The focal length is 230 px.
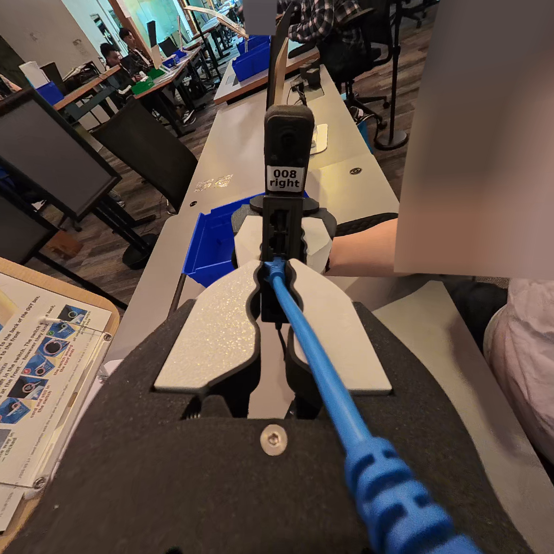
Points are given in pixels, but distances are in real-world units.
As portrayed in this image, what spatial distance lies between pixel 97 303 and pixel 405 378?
514 mm

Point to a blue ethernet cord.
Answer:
(299, 323)

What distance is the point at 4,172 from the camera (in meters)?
2.67

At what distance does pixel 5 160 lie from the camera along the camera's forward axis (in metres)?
0.64

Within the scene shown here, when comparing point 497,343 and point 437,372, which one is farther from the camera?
point 497,343

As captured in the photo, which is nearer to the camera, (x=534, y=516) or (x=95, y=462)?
(x=95, y=462)

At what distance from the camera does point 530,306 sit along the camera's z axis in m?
0.31

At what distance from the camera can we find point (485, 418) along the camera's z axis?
0.964ft

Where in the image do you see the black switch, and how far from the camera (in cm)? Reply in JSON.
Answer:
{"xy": [280, 228], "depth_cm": 14.4}

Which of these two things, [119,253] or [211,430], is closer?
[211,430]

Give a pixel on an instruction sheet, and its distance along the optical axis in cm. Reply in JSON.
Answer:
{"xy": [39, 374], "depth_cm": 33.2}

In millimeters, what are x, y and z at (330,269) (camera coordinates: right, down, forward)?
(82, -12, 354)

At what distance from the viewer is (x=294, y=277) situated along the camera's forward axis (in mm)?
111

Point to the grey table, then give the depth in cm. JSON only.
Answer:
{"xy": [344, 185], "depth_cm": 66.4}

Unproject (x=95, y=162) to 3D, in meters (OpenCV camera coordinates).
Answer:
(-0.651, -0.411, 0.836)

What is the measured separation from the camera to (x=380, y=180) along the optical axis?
24.63 inches

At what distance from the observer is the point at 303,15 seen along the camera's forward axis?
149.5 centimetres

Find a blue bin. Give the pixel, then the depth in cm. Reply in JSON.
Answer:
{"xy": [209, 245], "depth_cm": 63.4}

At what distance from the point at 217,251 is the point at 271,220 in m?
0.55

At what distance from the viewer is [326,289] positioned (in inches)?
4.05

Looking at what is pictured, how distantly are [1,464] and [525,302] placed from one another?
2.290 ft

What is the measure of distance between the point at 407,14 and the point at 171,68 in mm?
3762
